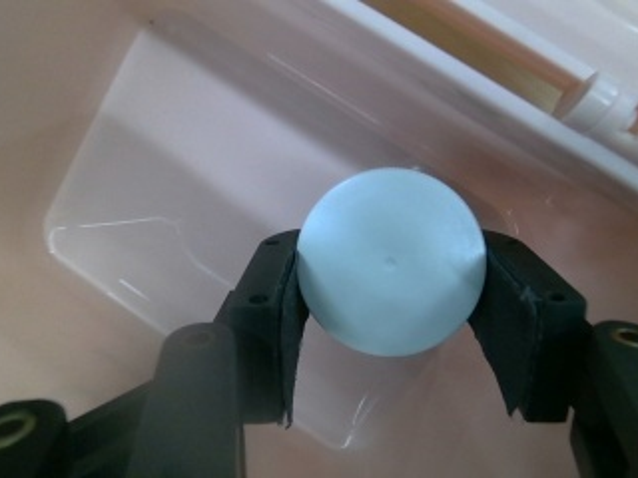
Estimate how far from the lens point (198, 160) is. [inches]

8.4

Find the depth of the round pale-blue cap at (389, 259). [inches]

3.5

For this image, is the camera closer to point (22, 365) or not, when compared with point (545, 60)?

Nope.

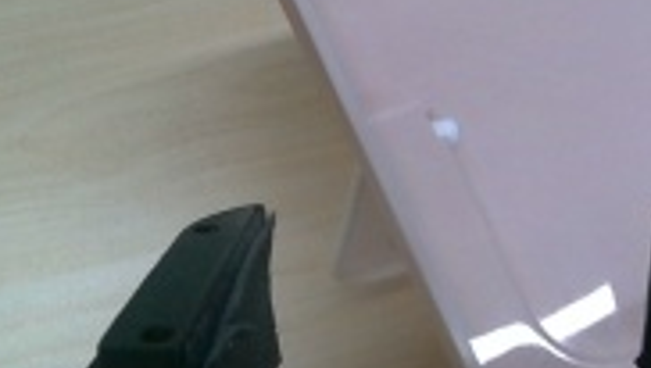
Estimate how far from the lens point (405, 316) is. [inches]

9.7

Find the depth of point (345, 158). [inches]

10.2

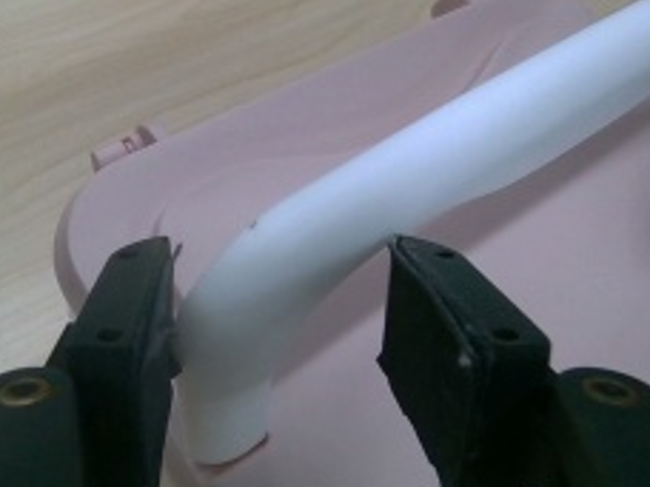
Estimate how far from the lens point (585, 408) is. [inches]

2.8

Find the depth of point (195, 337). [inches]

3.7

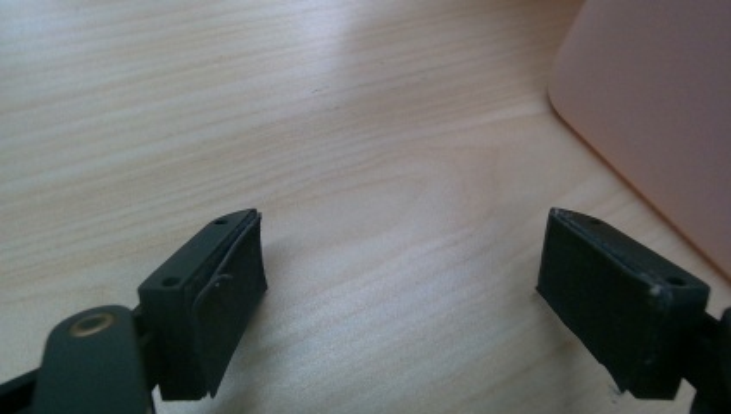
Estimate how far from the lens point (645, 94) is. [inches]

4.3

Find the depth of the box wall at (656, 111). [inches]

4.2

